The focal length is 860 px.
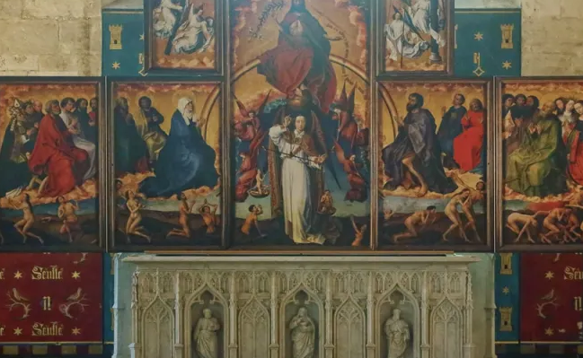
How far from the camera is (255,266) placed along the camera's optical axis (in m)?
7.85

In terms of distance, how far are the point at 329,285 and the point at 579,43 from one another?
409 cm

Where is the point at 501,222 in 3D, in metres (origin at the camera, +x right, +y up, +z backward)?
(1.86, -0.38, -7.61)

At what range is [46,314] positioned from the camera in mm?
9402

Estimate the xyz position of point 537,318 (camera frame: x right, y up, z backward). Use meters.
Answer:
(2.68, -1.53, -9.35)

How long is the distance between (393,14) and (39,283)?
4.82m

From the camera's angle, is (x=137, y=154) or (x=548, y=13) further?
(x=548, y=13)

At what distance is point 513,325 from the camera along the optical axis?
9365 mm

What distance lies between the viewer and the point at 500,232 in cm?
762

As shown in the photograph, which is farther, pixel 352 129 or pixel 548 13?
pixel 548 13

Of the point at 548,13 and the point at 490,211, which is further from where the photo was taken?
the point at 548,13

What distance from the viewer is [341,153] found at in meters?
7.71

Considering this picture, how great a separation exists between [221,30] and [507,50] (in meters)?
3.53

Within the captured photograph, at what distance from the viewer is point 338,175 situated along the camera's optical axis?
7725 millimetres

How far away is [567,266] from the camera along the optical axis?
937 centimetres

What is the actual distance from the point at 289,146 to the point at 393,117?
953mm

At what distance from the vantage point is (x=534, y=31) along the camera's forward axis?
9.50m

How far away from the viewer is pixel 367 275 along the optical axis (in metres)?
7.85

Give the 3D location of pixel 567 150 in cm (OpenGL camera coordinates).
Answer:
(243, 25, -760)

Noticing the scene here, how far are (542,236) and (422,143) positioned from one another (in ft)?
4.38

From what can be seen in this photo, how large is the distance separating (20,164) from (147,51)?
1509 mm
